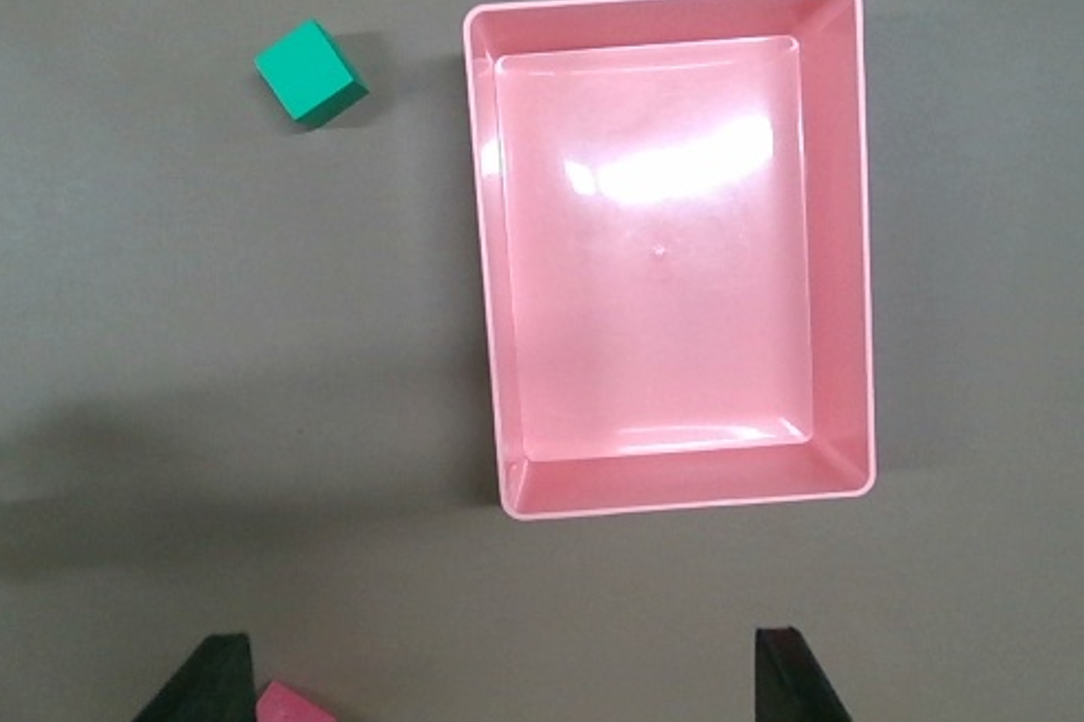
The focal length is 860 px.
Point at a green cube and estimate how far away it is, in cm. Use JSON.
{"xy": [307, 73], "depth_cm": 56.8}
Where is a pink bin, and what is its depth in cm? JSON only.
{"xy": [672, 140], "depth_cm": 61.8}
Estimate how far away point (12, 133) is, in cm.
62.0
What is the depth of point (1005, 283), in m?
0.63
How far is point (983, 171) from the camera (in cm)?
61.9
